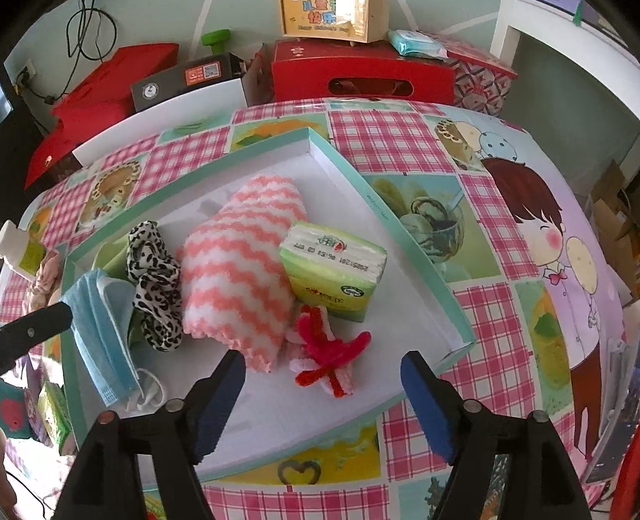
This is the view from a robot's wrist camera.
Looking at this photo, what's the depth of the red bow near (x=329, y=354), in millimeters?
133 mm
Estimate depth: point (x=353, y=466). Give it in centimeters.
11.9 cm
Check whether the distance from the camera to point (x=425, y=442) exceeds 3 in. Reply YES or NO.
YES
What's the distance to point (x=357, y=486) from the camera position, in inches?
4.4 in
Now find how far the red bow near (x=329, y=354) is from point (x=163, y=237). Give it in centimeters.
18.7 cm
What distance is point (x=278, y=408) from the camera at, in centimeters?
13.9 cm
